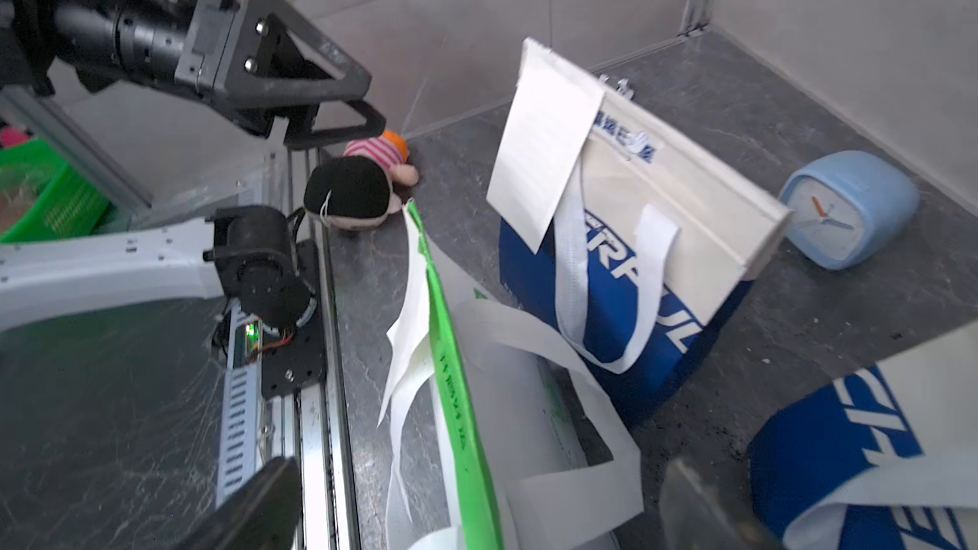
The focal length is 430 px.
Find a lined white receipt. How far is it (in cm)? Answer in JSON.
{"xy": [558, 96], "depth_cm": 29.8}
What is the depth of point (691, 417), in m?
0.392
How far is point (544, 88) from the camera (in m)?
0.304
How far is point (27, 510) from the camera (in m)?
0.437
